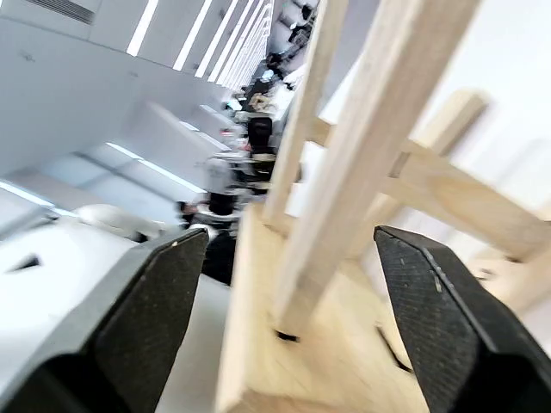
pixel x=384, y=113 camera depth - 8 cm
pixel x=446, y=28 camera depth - 7 cm
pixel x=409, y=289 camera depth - 8 cm
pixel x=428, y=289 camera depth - 7 cm
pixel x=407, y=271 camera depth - 8 cm
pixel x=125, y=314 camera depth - 5 cm
